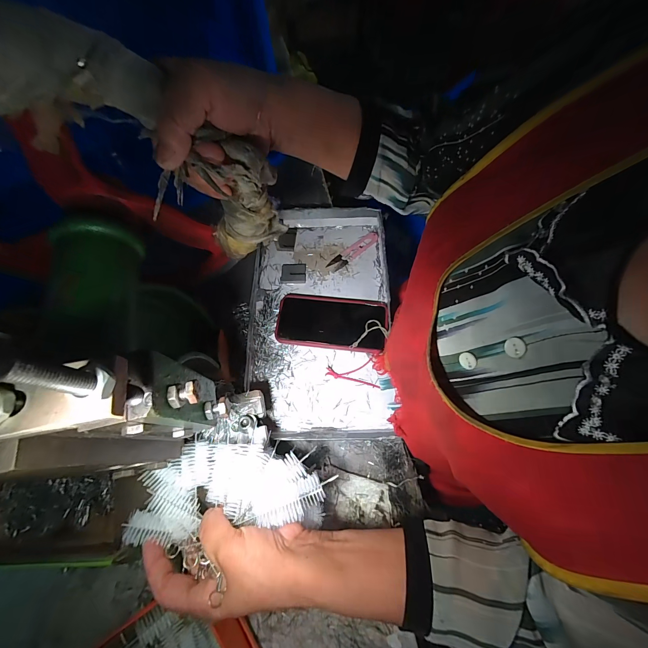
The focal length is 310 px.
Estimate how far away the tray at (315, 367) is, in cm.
45.9
